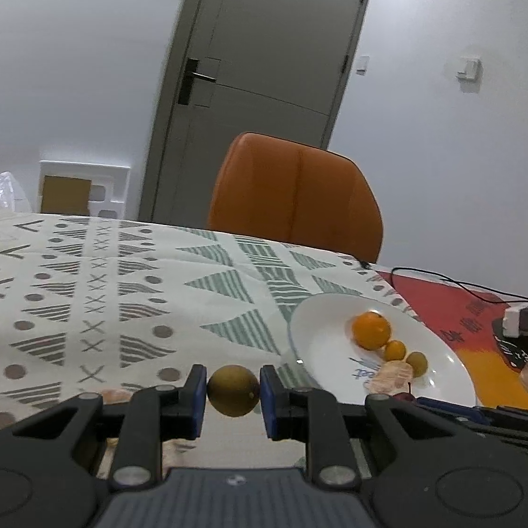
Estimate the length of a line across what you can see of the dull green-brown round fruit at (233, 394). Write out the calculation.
Actual size ≈ 2.1 cm
Edges: (233, 365), (233, 417)
Size in the image = 417 − 365 = 52 px
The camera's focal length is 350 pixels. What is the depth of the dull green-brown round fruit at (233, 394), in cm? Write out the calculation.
Distance from the camera = focal length × actual size / size in the image = 350 × 2.1 / 52 = 14.1 cm
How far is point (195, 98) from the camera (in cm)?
146.1
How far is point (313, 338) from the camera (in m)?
0.34
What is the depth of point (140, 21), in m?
1.20
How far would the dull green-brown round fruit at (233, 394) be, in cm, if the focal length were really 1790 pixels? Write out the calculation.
Distance from the camera = focal length × actual size / size in the image = 1790 × 2.1 / 52 = 72.3 cm
